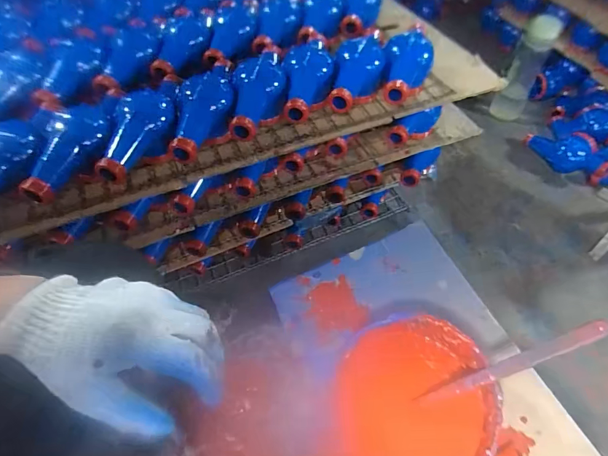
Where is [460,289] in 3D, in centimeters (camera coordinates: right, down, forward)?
(21.0, 8.2, 52.5)

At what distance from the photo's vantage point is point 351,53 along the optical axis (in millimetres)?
659

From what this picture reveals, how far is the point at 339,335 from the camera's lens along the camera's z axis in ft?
1.755

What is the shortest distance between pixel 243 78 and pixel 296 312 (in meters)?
0.375

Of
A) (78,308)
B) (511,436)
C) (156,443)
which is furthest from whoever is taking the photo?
(156,443)

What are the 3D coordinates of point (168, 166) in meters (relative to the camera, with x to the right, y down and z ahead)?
(-0.214, -0.098, 0.620)

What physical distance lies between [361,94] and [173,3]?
45.6 centimetres

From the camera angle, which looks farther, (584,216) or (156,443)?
(584,216)

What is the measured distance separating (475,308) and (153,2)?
2.813 feet

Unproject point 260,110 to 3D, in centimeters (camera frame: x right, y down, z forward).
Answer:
(-7.2, -19.6, 65.5)

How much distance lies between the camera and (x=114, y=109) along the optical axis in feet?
1.898

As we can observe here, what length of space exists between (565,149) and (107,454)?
1.165 metres

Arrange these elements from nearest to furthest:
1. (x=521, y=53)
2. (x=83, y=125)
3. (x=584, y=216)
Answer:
(x=83, y=125), (x=584, y=216), (x=521, y=53)

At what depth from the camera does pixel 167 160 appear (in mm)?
615

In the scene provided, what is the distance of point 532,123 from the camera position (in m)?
1.127

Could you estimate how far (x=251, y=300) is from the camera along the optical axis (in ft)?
2.658

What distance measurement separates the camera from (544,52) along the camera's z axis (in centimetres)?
100.6

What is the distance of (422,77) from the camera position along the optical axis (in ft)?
2.326

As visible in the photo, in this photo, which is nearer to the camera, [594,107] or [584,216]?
[584,216]

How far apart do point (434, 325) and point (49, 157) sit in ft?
1.861

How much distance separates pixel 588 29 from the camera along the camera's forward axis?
1.095 meters

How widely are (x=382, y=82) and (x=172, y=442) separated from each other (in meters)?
0.706

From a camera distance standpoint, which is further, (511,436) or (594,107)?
(594,107)
